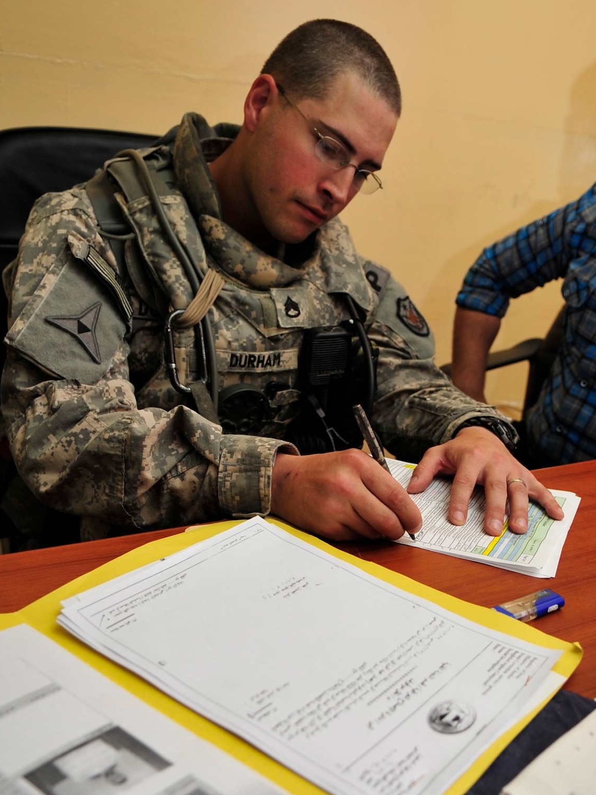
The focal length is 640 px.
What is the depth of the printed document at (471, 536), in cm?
71.7
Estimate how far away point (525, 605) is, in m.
0.579
